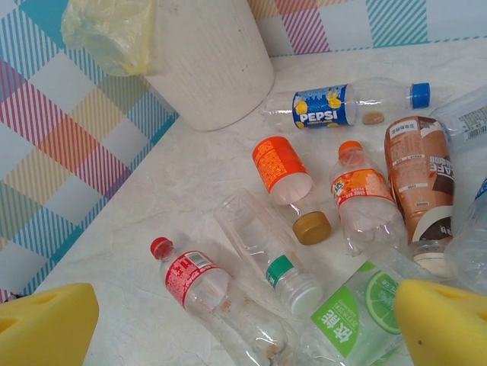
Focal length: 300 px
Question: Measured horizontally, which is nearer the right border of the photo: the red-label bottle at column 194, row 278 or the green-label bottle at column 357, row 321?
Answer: the green-label bottle

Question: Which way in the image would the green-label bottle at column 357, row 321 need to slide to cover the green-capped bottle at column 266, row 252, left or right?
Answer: left

